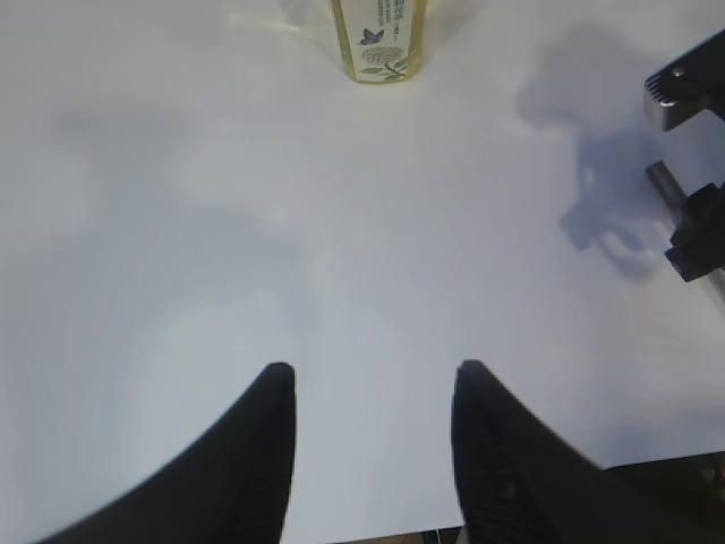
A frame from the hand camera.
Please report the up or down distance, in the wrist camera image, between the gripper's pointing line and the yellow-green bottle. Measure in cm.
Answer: Up 7.7 cm
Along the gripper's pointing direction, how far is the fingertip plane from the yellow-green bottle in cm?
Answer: 27.9 cm
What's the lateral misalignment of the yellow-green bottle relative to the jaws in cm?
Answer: Right 0.6 cm
